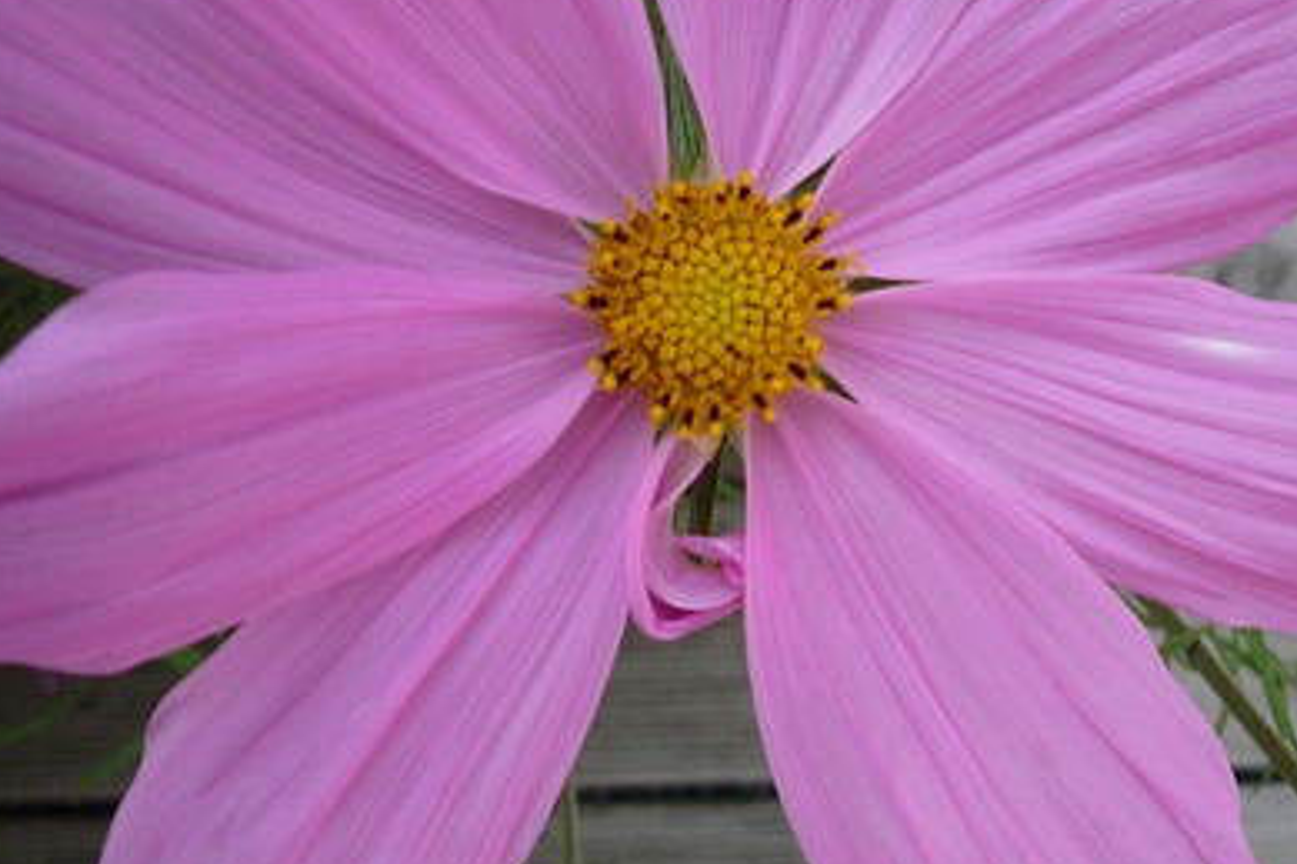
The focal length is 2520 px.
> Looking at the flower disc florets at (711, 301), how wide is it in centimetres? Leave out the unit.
1.5
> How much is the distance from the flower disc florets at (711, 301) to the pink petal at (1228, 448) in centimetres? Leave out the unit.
2.8
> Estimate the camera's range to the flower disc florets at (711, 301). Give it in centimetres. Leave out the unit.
13.0
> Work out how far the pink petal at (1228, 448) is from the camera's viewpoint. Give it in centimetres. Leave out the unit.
12.3
